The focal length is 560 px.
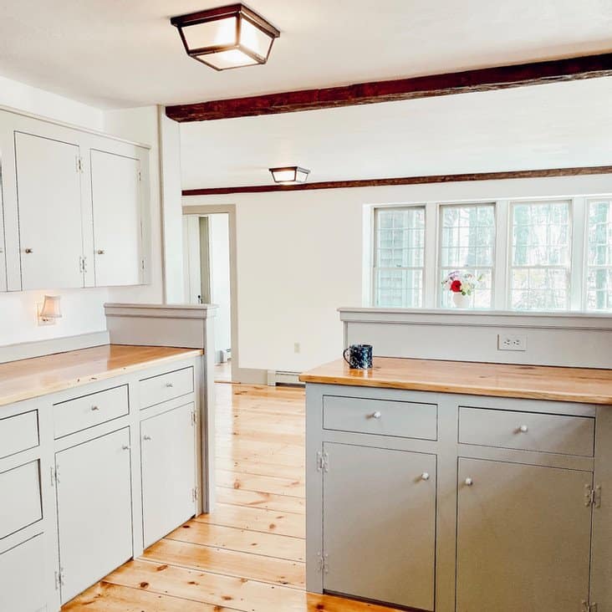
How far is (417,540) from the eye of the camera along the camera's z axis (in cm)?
228

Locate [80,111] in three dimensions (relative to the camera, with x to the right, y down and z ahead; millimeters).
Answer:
(-1359, -1172, 3400)

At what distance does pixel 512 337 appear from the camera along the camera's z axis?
2.64 m

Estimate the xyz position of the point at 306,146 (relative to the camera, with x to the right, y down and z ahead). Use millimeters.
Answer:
(3, -1311, 4641)

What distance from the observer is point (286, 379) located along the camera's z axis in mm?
6777

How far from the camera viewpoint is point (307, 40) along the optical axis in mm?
2480

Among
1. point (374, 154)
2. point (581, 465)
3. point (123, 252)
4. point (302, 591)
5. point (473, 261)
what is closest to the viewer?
point (581, 465)

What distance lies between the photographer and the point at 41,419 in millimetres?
2219

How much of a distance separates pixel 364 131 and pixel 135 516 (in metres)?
2.96

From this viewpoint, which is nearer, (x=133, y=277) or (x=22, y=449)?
(x=22, y=449)

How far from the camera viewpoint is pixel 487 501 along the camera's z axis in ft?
7.12

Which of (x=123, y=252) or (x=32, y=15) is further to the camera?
(x=123, y=252)

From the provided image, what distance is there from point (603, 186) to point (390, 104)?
3405 millimetres

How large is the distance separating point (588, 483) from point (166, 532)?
6.87 ft

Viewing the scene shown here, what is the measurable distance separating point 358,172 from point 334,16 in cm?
372

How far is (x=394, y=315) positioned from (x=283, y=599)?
1395mm

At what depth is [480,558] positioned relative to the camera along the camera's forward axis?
2.20 meters

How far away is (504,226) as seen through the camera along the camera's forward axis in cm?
620

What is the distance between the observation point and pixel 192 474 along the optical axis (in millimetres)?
3203

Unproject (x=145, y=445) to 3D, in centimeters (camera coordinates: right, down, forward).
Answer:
(-81, 70, 284)

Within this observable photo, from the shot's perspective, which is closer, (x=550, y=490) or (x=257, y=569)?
(x=550, y=490)

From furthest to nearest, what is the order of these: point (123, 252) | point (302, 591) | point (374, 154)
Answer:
point (374, 154) > point (123, 252) > point (302, 591)

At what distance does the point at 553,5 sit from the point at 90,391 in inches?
96.3
